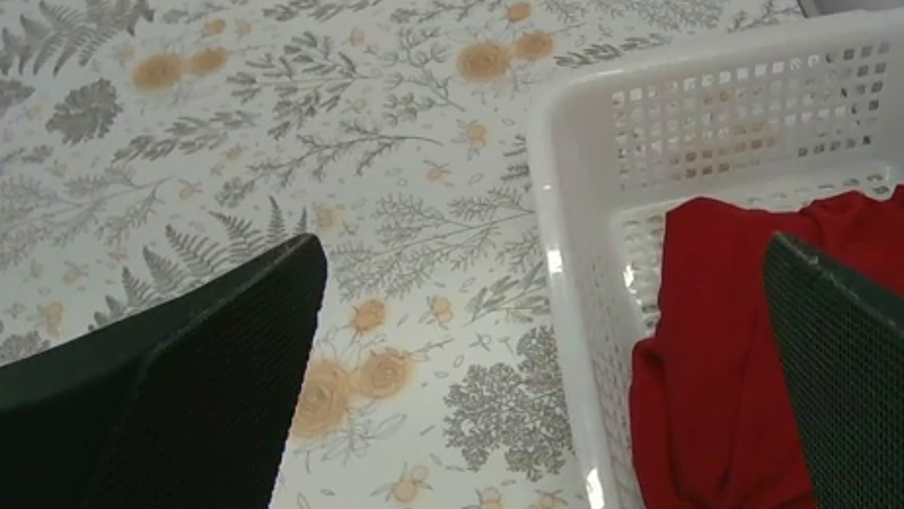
[request] The red cloth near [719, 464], relative to the gripper: left side or right side?
[reply] right
